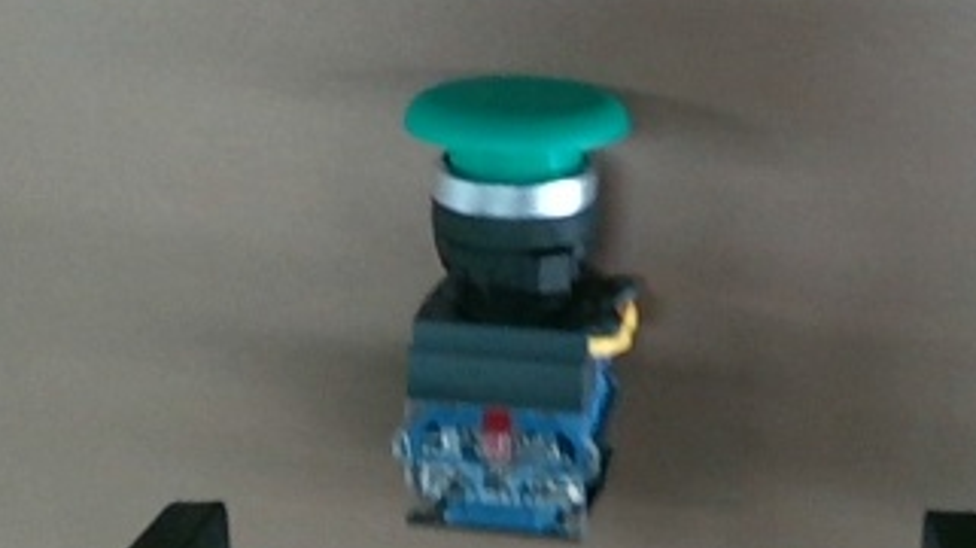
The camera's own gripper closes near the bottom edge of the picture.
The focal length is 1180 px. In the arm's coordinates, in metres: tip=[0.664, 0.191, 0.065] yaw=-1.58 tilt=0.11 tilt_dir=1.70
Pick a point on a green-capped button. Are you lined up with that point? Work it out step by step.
Green-capped button: pixel (512, 324)
Spot straight below the gripper: (644, 369)
Gap right in the picture ~ -0.019 m
Gap up in the picture ~ 0.018 m
Picture right, in the arm's axes = (cos(yaw), sin(yaw)) = (cos(-1.58), sin(-1.58)) = (-0.009, -1.000)
Picture up, in the arm's axes = (-sin(yaw), cos(yaw)) = (1.000, -0.009)
Move = gap right * picture right + gap up * picture up = -0.019 * (-0.009, -1.000) + 0.018 * (1.000, -0.009) = (0.018, 0.019) m
Goal = tip + move = (0.664, 0.191) + (0.018, 0.019) = (0.682, 0.210) m
Length of the move = sqrt(0.018**2 + 0.019**2) = 0.026 m
Lined up (within 0.02 m)? 0.026 >= 0.02, so no
